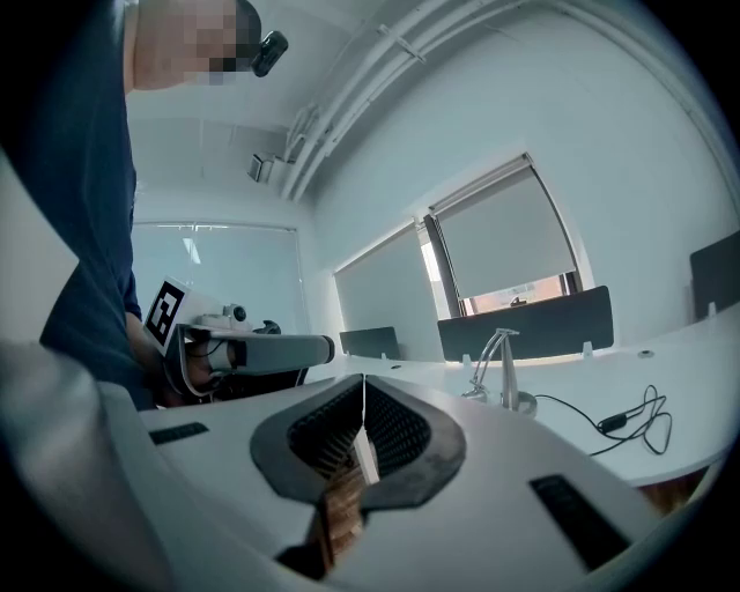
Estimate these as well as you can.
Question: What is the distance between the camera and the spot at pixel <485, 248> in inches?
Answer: 36.6 in

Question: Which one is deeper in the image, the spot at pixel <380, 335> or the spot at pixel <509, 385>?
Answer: the spot at pixel <380, 335>

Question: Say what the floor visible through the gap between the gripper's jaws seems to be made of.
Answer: It seems to be made of brown wood or a wood-look material.

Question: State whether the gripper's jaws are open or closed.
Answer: The gripper's jaws look closed or nearly closed, with their tips meeting.

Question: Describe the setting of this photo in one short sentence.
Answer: It is an indoor, office-like room with white walls, window blinds and white desks.

